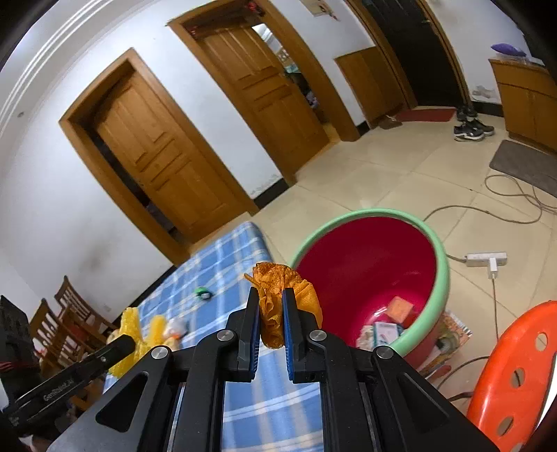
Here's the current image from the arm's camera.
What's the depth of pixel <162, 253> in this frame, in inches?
73 inches

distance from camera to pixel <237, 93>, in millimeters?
1546 millimeters

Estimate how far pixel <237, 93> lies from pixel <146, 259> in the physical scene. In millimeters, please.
1762 millimeters

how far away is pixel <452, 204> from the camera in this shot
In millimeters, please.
779 millimeters

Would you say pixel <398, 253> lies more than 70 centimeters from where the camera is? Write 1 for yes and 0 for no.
0

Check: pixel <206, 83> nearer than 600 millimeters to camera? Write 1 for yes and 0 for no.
0

